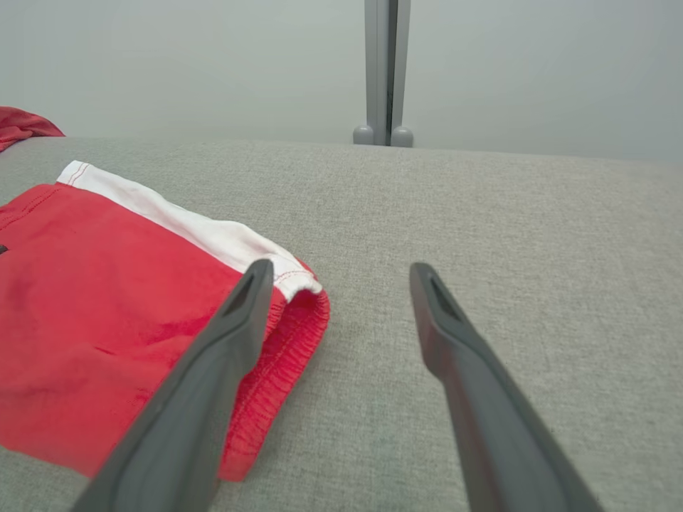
Q1. If you stretched a string from the point at (x=388, y=211) straight to the point at (x=464, y=247), how long would it be?
A1. 6.5 cm

Q2. Measure the point at (x=248, y=207) to the point at (x=284, y=244), straight line.
A2. 5.9 cm

Q3. How far does the camera sit from the point at (x=388, y=211)?
A3. 27.1 cm

Q4. How much distance separates the camera from the point at (x=588, y=338)?
A4. 18.8 cm

Q5. Given the point at (x=284, y=244) and the point at (x=460, y=411), return the one closer to the camera.
A5. the point at (x=460, y=411)

